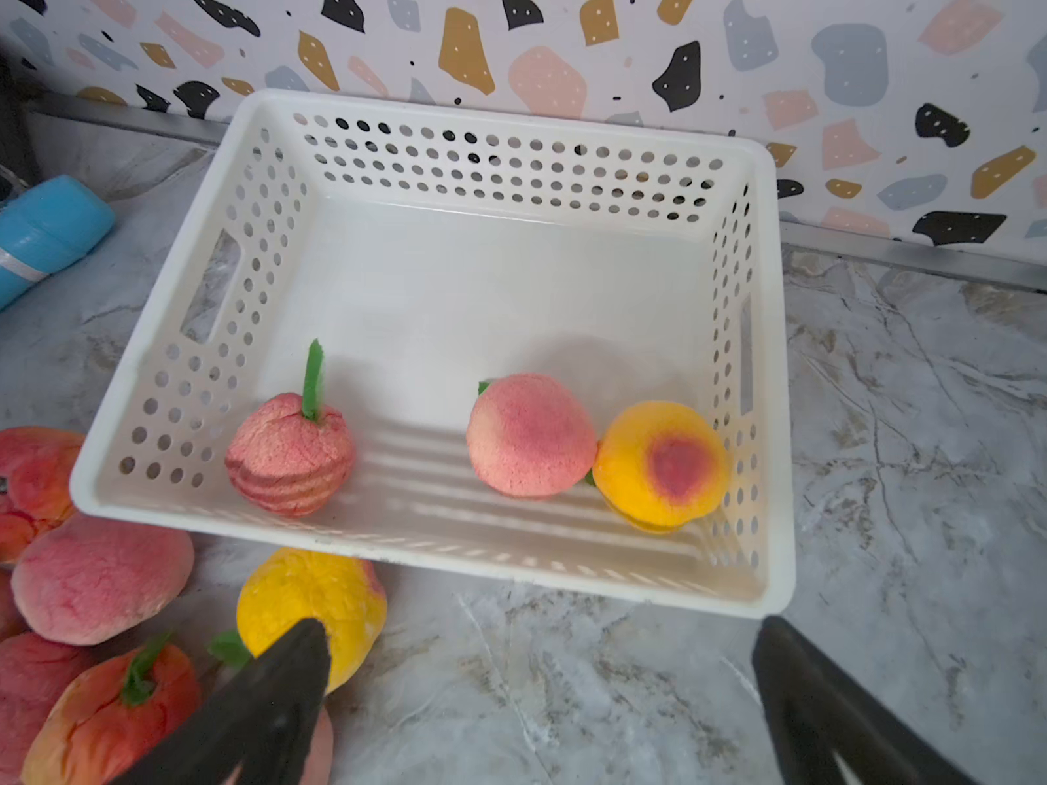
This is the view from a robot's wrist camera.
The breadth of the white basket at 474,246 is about 0.338 m.
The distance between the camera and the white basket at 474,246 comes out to 0.339 m.
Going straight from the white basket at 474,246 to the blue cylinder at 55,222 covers 0.291 m.
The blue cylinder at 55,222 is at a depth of 0.309 m.
